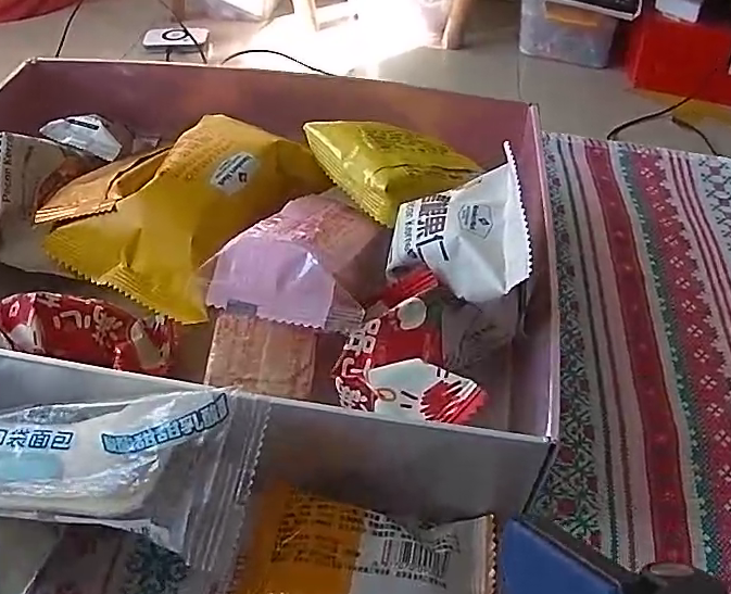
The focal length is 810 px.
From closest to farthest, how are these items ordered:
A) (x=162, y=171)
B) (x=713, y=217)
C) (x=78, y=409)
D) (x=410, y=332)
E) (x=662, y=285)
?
(x=78, y=409) < (x=410, y=332) < (x=162, y=171) < (x=662, y=285) < (x=713, y=217)

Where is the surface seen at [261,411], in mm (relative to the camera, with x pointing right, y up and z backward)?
(-28, -31, -217)

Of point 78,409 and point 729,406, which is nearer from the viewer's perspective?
point 78,409

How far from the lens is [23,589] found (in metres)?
0.199

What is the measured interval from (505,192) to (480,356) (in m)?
0.058

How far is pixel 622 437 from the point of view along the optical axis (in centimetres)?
27.8

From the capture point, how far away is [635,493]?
0.260 meters

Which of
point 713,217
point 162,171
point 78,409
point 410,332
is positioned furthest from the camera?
point 713,217

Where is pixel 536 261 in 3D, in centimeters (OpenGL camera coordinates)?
(6.4, 1.4, -29.7)

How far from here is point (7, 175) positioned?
29.8 cm

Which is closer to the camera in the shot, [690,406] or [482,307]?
[482,307]

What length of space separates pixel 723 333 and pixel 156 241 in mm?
235

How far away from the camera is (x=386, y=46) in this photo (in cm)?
121.5

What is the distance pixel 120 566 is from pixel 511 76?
1.071 m

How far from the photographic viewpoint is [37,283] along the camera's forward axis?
31.1 cm

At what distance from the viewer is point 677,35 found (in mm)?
1105

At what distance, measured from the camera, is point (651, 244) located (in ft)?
1.191

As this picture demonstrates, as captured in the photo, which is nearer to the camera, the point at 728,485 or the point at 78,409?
the point at 78,409

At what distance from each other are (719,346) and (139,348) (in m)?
0.232

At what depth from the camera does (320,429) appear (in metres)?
0.223

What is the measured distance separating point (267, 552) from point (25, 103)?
0.267 meters

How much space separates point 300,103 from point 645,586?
12.40 inches

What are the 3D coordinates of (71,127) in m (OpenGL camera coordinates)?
(-0.133, 0.079, -0.348)
